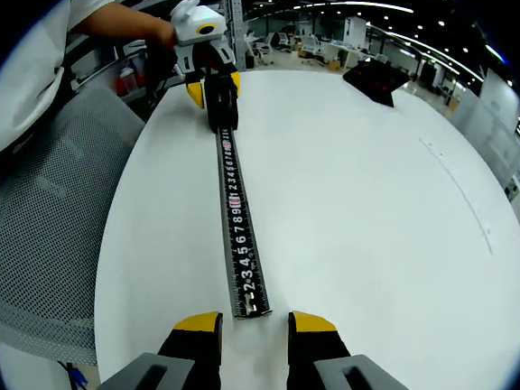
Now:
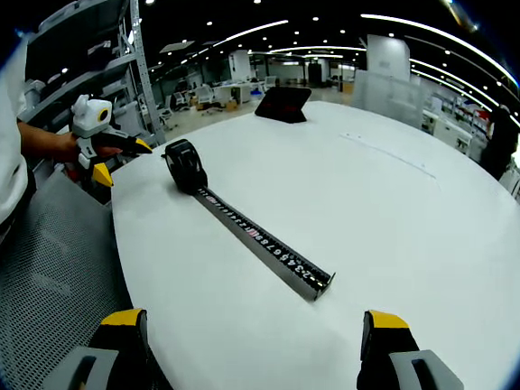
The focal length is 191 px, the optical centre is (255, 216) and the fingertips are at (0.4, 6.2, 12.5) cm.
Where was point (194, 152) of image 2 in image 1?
[232, 88]
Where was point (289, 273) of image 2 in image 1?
[232, 273]
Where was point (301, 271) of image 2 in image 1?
[247, 279]
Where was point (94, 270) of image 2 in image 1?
[94, 181]
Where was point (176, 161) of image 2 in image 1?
[208, 91]
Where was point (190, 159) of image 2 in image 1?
[220, 94]
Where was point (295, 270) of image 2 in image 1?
[241, 273]
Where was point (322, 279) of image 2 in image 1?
[260, 304]
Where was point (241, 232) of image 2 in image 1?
[224, 197]
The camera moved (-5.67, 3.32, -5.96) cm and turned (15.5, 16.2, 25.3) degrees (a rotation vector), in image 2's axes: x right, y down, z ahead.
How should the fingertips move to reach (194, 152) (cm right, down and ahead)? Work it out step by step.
Match in image 1: (232, 88)
Lens distortion: too large to triangulate
Estimated depth ≈ 30.0 cm
Right of the camera ≈ -10.3 cm
Down from the camera ≈ -11.0 cm
From the fingertips = (right, down, depth) − fingertips = (-10.3, -11.0, 30.0) − (0.4, 6.2, 12.5) = (-10.7, -17.2, 17.5) cm
Between the fingers? no
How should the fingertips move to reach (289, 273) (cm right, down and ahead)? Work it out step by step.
Match in image 1: (232, 273)
Lens distortion: small
Without the rotation = (232, 273) rotated by (-15.5, -16.2, -25.3) degrees = (214, 359)
Shift in y = 359 − 273 = 86 px
Pixels from centre = 359 − 216 = 143 px
Depth = (focal length × move down − pixels from centre × move ahead) / shift = (191 × 3.32 − 143 × (-5.96)) / 86 = (634.12 − (-852.28)) / 86 = 1486.4 / 86 = 17.3 cm
Right of the camera ≈ 3.2 cm
Down from the camera ≈ 5.4 cm
From the fingertips = (right, down, depth) − fingertips = (3.2, 5.4, 17.3) − (0.4, 6.2, 12.5) = (2.8, -0.8, 4.8) cm
Between the fingers? no
